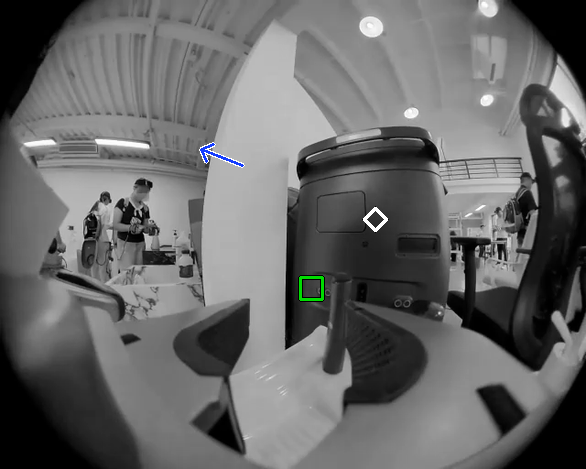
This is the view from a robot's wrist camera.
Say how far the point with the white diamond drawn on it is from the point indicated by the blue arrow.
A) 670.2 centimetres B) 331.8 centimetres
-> B
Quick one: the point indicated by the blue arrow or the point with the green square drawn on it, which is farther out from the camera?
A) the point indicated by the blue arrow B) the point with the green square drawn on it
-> A
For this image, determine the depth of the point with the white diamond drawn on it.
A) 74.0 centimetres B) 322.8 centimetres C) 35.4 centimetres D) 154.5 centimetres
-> C
